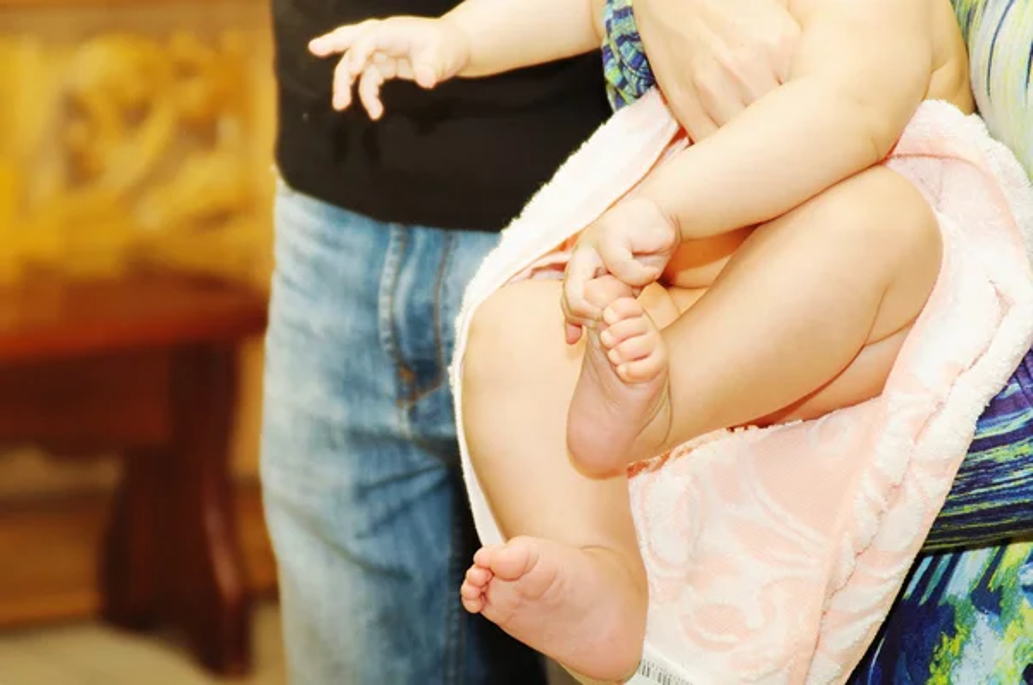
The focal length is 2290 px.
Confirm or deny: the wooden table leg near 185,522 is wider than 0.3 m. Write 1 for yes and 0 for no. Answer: 0
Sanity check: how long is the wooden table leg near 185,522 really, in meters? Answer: Roughly 0.4 m
